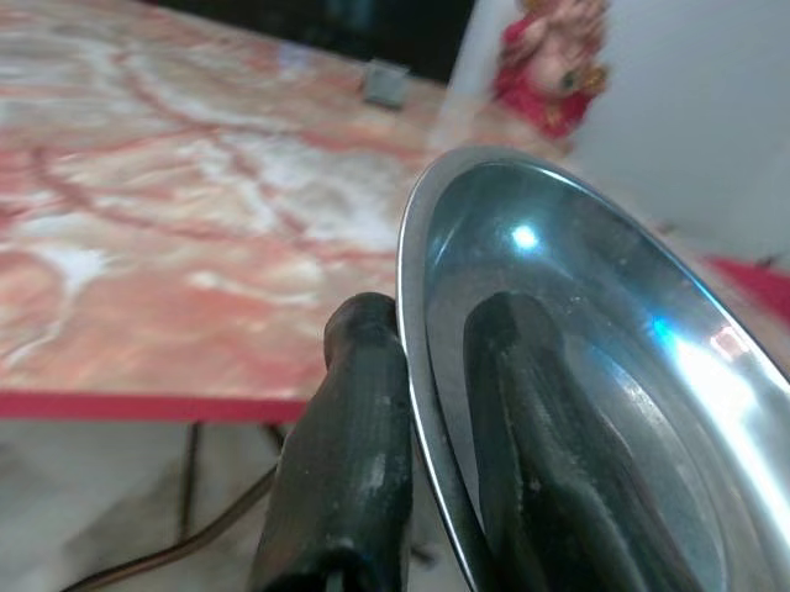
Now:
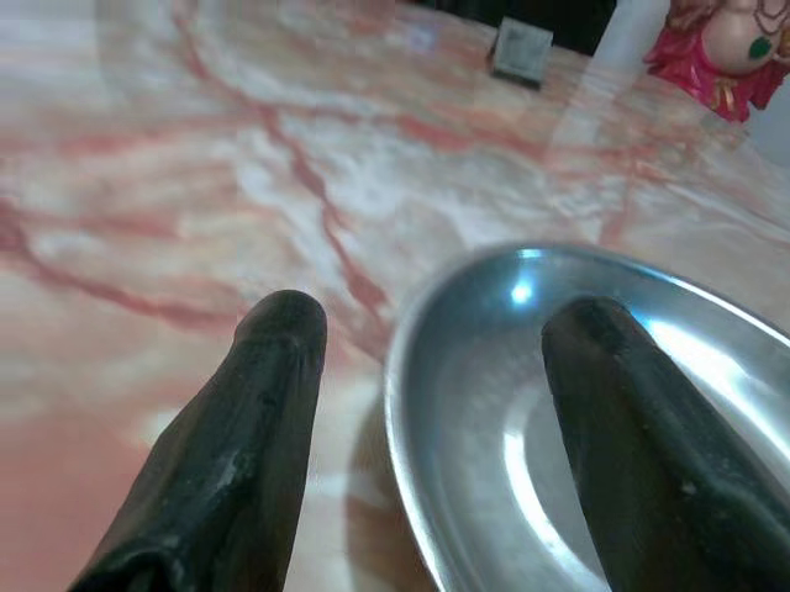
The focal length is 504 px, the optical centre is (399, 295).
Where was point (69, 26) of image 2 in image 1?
[38, 68]
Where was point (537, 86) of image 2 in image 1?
[399, 110]
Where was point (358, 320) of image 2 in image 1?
[293, 238]
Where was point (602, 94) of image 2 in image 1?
[449, 115]
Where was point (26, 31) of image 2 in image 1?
[10, 72]
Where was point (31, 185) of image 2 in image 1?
[73, 171]
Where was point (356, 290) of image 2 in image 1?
[288, 225]
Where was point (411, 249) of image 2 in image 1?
[318, 206]
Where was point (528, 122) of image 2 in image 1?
[392, 135]
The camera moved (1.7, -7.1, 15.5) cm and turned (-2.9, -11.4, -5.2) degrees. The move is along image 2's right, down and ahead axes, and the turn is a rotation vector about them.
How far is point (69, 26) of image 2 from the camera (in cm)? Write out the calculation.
In image 1: (38, 68)
Lens distortion: small
Without the rotation = (38, 68) rotated by (2.9, 11.4, 5.2) degrees = (186, 38)
Parallax in x = 186 - 69 = 117 px
Pixels from centre = 186 - 399 = -213 px
Depth = (focal length · move right - pixels from centre · move ahead) / parallax = (504 · 1.7 - (-213) · 15.5) / 117 = (856.8 - (-3301.5)) / 117 = 4158.3 / 117 = 35.5 cm
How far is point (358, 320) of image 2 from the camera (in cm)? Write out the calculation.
In image 1: (293, 238)
Lens distortion: small
Without the rotation = (293, 238) rotated by (2.9, 11.4, 5.2) degrees = (401, 209)
Parallax in y = 209 - 320 = -111 px
Pixels from centre = 209 - 295 = -86 px
Depth = (focal length · move down - pixels from centre · move ahead) / parallax = (504 · (-7.1) - (-86) · 15.5) / (-111) = (-3578.4 - (-1333)) / (-111) = -2245.4 / (-111) = 20.2 cm
